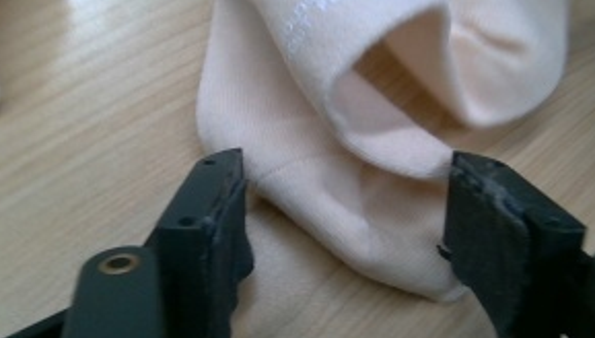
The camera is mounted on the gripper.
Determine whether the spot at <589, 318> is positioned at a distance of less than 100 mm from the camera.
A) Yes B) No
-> A
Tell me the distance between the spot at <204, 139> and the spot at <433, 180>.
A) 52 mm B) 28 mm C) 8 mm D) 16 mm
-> A
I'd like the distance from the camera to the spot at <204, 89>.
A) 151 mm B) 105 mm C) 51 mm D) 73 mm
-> B
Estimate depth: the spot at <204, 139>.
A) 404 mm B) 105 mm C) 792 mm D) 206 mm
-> B
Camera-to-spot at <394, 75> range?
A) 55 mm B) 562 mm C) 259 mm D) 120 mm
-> D
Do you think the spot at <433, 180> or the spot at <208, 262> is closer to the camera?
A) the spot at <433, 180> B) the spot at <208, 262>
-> B
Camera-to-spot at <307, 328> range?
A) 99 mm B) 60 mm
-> A
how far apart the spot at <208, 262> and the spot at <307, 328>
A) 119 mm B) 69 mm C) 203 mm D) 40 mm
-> D
